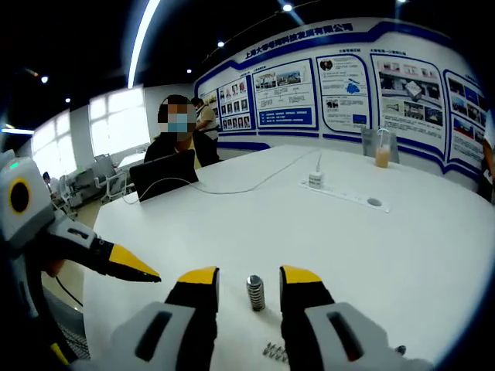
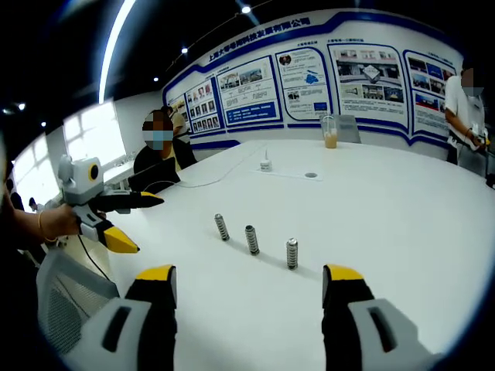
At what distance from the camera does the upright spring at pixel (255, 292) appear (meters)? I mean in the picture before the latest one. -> 0.13 meters
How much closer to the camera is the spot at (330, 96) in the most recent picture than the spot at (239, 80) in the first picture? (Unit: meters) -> 1.02 meters
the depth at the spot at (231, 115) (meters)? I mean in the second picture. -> 2.71 meters
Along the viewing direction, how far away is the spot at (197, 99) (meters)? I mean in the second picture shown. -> 2.98 meters
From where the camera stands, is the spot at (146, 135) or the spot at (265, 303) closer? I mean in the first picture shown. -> The spot at (265, 303)
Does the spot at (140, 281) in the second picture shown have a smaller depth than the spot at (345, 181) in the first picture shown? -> Yes
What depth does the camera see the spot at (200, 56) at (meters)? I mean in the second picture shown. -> 2.36 meters
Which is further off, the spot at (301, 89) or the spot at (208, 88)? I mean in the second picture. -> The spot at (208, 88)
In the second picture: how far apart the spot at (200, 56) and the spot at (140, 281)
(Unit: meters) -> 3.74 meters
